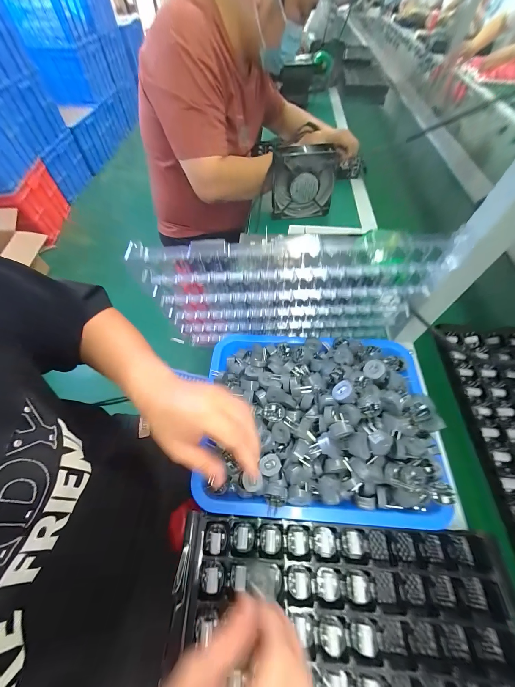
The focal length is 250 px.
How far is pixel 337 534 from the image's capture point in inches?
11.88

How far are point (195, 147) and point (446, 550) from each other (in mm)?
841

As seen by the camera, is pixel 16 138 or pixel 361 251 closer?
pixel 361 251

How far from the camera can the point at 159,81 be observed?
1.698 feet

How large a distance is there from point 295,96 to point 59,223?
187.5cm

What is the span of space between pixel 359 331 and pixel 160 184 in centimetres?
71.1

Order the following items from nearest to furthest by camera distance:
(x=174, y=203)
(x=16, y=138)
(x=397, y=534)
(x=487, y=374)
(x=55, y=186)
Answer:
(x=397, y=534) → (x=487, y=374) → (x=174, y=203) → (x=16, y=138) → (x=55, y=186)

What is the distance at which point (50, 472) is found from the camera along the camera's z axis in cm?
21.8

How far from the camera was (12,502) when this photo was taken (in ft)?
0.607

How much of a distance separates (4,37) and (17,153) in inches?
22.20

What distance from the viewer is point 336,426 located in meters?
0.300

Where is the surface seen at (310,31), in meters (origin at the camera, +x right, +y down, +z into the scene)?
(0.292, -1.730, 1.376)

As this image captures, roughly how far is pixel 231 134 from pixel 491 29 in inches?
85.42

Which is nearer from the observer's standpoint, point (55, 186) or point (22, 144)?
point (22, 144)

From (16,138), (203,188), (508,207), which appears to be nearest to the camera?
(508,207)

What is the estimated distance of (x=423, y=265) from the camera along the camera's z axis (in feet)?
0.954

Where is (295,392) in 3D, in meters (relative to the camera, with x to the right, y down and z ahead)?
(0.054, 0.070, 0.356)

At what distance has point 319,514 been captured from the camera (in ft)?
0.995

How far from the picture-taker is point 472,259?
0.306 m

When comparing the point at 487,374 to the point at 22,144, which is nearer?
the point at 487,374

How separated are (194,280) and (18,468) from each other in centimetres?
23.9

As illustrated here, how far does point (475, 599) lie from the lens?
0.264 metres

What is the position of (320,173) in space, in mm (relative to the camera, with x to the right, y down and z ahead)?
(147, -396, 577)
